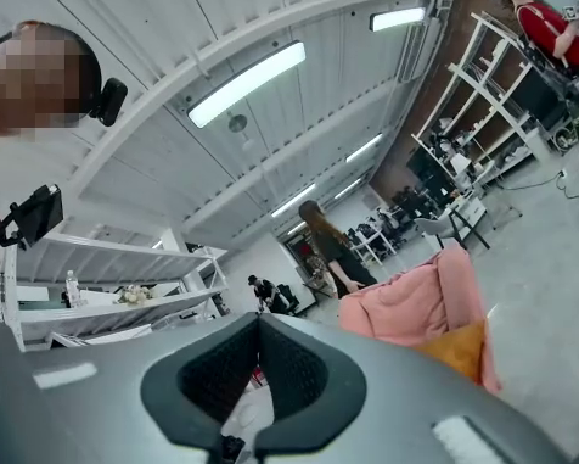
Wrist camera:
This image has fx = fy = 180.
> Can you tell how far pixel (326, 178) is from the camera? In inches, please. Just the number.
181.7
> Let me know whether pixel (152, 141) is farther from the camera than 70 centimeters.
yes
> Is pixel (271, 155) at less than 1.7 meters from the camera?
no
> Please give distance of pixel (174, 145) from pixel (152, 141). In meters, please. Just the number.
0.253
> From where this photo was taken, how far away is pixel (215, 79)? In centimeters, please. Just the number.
129.7
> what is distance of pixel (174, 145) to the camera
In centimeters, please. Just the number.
162.0
